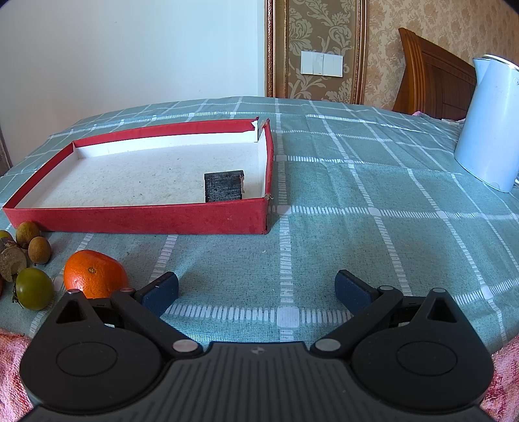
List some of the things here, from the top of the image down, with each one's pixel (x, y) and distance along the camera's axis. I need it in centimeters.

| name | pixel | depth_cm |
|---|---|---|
| white light switch | [307, 57] | 72.4 |
| white light switch | [318, 58] | 73.1 |
| white light switch | [332, 64] | 75.3 |
| red and white box | [150, 179] | 26.2 |
| black block | [227, 185] | 19.5 |

